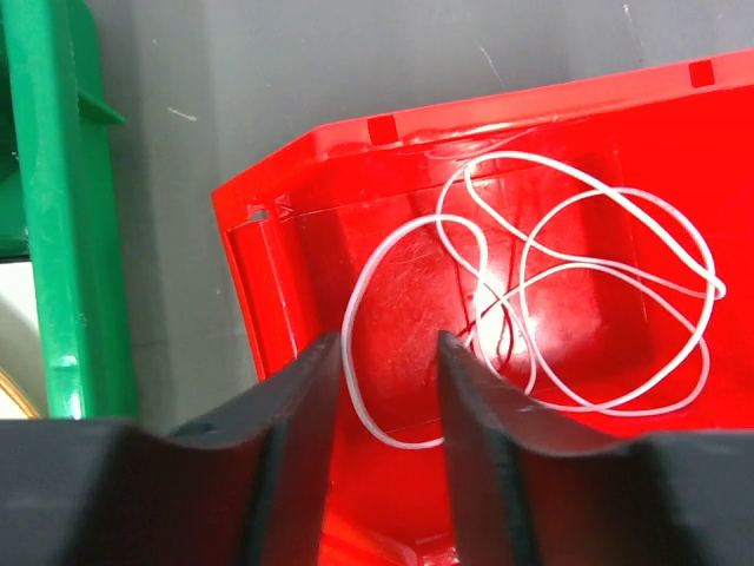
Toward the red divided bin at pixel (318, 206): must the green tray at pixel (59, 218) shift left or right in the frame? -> right
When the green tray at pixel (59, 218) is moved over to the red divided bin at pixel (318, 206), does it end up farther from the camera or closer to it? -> farther
